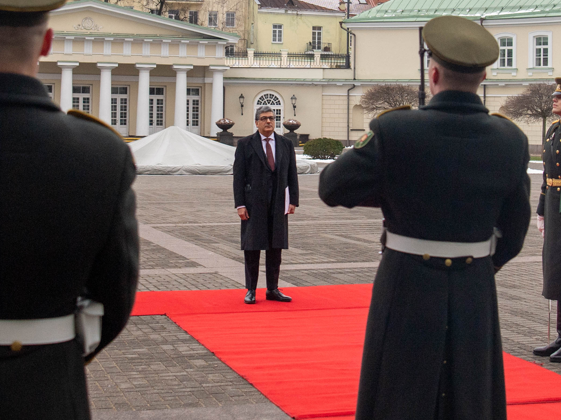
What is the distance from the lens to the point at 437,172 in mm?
3901

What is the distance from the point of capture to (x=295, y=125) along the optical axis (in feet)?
53.4

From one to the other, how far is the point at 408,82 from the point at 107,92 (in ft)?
53.5

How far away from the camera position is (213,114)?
5926 centimetres

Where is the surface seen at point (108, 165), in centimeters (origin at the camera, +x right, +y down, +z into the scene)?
(-44, -12, 265)

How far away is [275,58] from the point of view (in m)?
62.0

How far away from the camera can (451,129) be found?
3920 millimetres

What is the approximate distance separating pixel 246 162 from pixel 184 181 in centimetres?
2056

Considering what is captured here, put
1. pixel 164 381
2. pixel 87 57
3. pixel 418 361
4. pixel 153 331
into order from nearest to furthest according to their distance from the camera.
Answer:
pixel 418 361
pixel 164 381
pixel 153 331
pixel 87 57

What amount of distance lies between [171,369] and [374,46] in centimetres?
5422

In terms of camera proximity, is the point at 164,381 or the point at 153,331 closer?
the point at 164,381

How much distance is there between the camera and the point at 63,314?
275 cm

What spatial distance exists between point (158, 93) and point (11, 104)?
58.5 meters

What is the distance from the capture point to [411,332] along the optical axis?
12.8 ft

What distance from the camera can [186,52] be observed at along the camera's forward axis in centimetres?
5606

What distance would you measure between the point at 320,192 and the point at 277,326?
503 cm

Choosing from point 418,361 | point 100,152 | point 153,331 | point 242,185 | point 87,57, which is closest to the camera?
point 100,152

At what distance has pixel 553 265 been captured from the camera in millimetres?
8061

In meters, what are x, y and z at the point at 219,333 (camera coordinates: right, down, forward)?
(-0.51, 1.02, 8.82)

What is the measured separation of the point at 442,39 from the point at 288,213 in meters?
6.73

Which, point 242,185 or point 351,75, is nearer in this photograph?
point 242,185

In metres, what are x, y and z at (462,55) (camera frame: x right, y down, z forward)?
(0.70, -0.59, 3.89)
